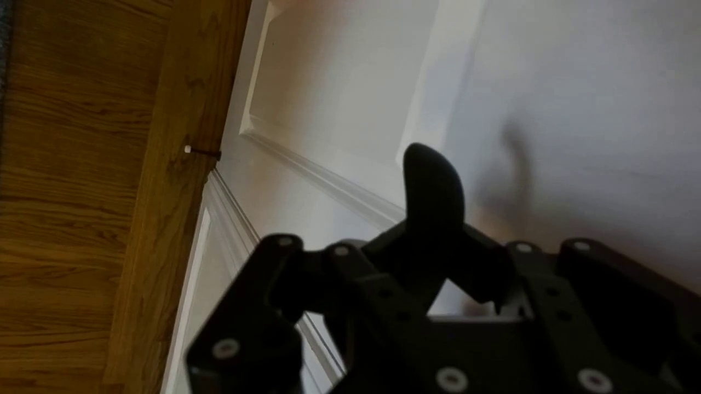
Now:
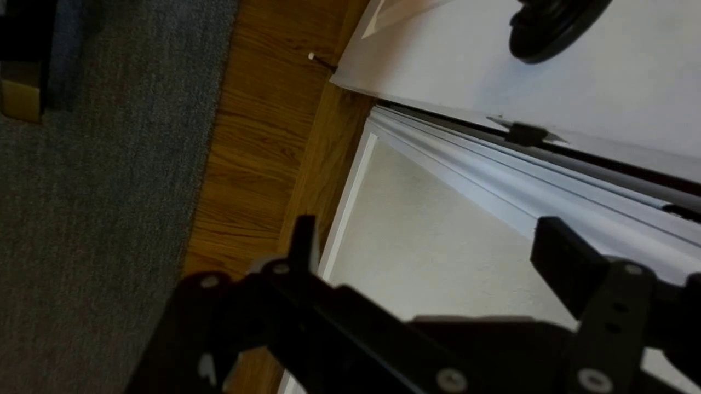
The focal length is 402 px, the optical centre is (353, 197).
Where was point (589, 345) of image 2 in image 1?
on the gripper
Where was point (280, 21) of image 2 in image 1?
[72, 82]
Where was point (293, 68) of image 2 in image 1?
[100, 136]
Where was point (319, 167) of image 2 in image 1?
[152, 246]
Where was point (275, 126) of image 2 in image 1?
[85, 206]
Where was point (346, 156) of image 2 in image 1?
[185, 229]
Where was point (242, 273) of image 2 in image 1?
[63, 387]
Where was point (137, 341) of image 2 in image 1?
out of view
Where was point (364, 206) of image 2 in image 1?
[201, 298]
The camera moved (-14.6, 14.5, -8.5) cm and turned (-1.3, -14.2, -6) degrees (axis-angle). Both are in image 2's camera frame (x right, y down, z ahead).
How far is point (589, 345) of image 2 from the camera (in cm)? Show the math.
In image 1: it moves with the camera, so can't triangulate
Depth ~ 7.7 cm
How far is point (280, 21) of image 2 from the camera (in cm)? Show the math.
In image 1: (72, 82)
Lens distortion: small
With the camera's turn undone = (72, 82) rotated by (1.3, 14.2, 6) degrees = (211, 66)
Disparity in x = 211 - 280 = -69 px
Pixels from centre = 211 - 353 = -142 px
Depth = (focal length * move right - pixels from centre * move ahead) / disparity = (402 * (-14.6) - (-142) * (-8.5)) / (-69) = (-5869.2 - 1207) / (-69) = -7076.2 / (-69) = 102.6 cm
